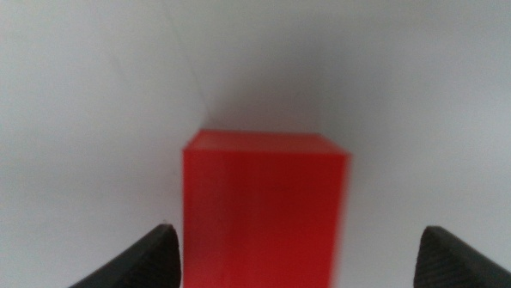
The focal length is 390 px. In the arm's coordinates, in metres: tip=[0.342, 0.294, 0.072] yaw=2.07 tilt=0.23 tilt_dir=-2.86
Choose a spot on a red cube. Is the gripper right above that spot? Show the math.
Red cube: at (264, 218)
Going straight down, the gripper lands at: (292, 240)
Error right in the image ≈ -0.009 m
Error up in the image ≈ 0.008 m
Image right, in the arm's axes = (cos(yaw), sin(yaw)) = (cos(2.07), sin(2.07)) = (-0.479, 0.878)
Image up, in the arm's axes = (-sin(yaw), cos(yaw)) = (-0.878, -0.479)
Move = error right × image right + error up × image up = -0.009 × (-0.479, 0.878) + 0.008 × (-0.878, -0.479) = (-0.003, -0.012) m
Goal = tip + move = (0.342, 0.294) + (-0.003, -0.012) = (0.339, 0.282) m
Length of the move = √((-0.003)² + (-0.012)²) = 0.012 m
Lined up (within 0.02 m)? 0.012 < 0.02, so yes
